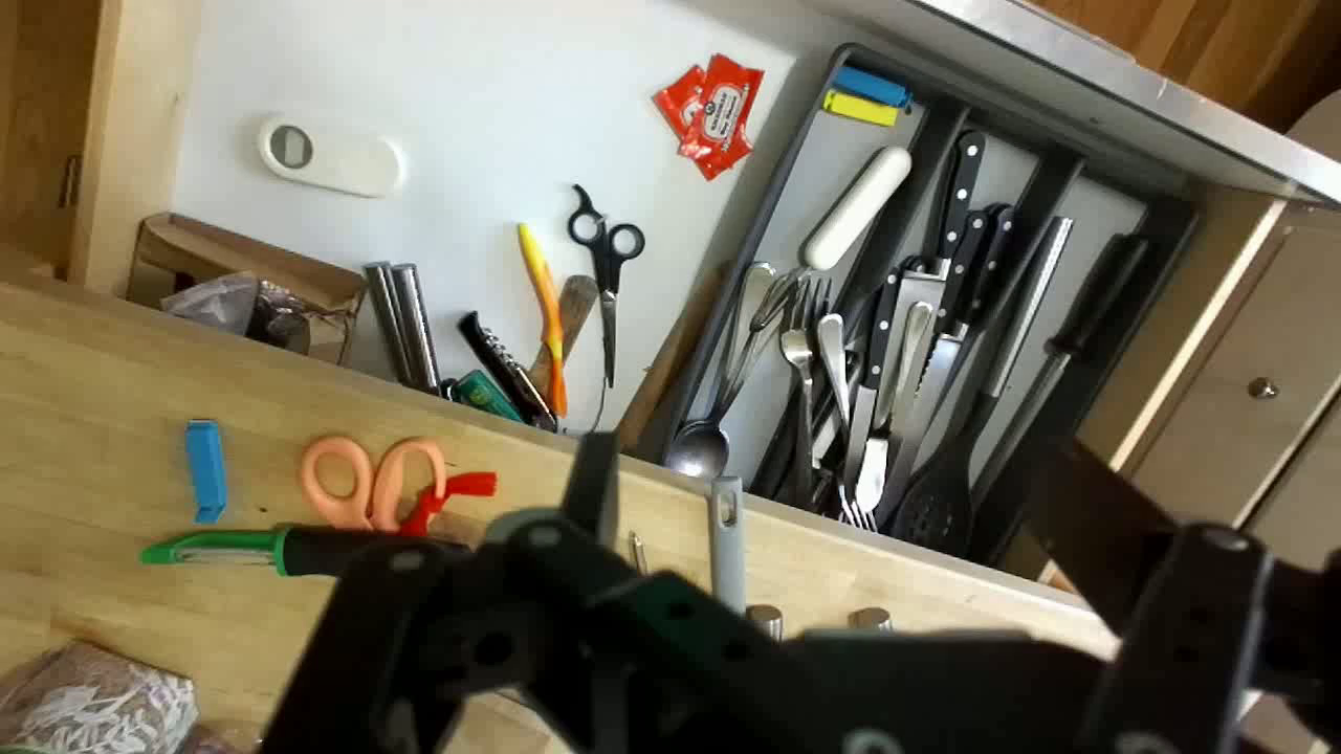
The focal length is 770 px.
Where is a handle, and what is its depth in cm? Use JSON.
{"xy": [1111, 275], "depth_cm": 65.4}
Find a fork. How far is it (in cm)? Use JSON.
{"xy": [793, 338], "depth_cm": 65.1}
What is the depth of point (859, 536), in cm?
53.9
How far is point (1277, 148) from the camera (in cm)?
52.2
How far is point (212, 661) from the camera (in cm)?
51.7
